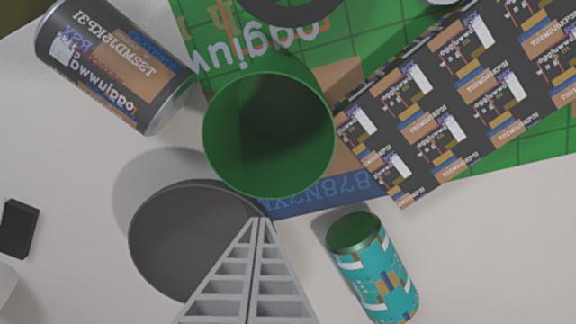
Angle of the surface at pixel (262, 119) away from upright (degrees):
90 deg
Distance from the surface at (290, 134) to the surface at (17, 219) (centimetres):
34 centimeters
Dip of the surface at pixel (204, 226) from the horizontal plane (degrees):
0 deg
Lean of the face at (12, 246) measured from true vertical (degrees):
90 deg
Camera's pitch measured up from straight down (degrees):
23 deg
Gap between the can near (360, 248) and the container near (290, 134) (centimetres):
11 centimeters
